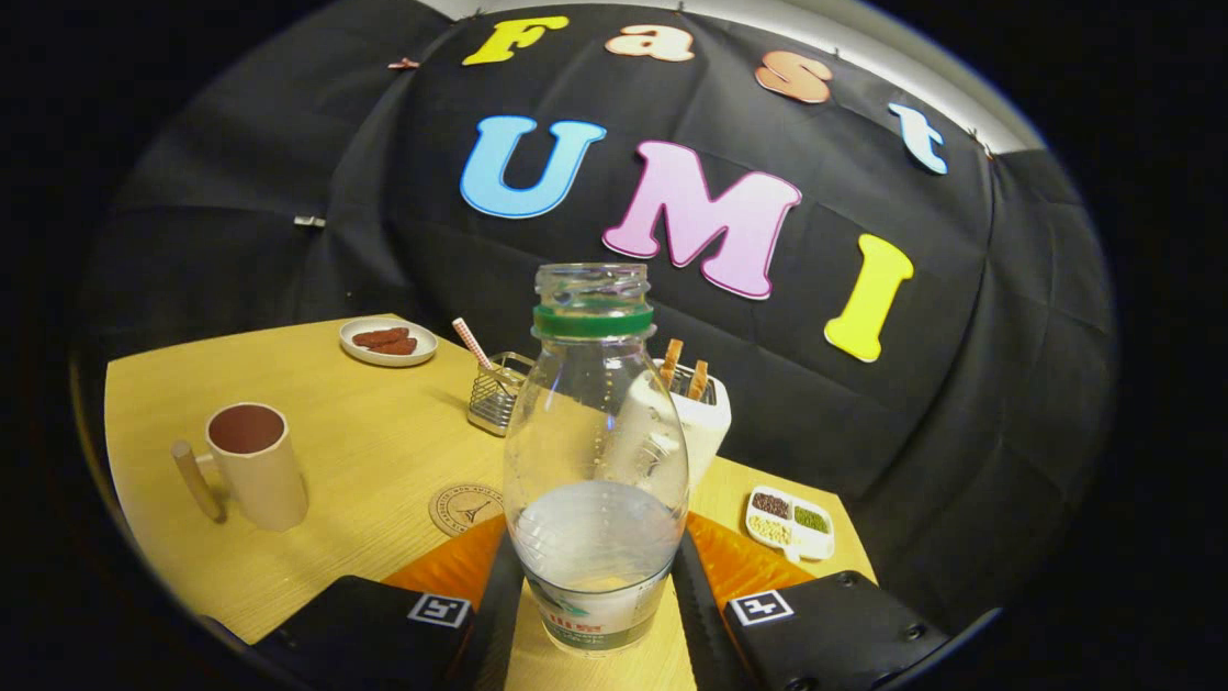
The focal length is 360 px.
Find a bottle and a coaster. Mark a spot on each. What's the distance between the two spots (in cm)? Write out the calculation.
Bottle: pixel (593, 455), depth ≈ 9.0 cm
Coaster: pixel (465, 504), depth ≈ 33.3 cm
Difference in the image plane ≈ 19.5 cm
Depth difference = 33.3 - 9.0 = 24.3 cm
Distance = sqrt(difference in the image plane^2 + depth difference^2) = sqrt(19.5^2 + 24.3^2) = 31.2 cm
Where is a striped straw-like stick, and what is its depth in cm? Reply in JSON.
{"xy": [485, 365], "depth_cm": 45.8}
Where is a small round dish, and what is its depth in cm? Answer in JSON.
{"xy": [373, 323], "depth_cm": 68.0}
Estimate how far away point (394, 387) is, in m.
0.523
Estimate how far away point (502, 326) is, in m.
0.776
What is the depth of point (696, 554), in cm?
10.3
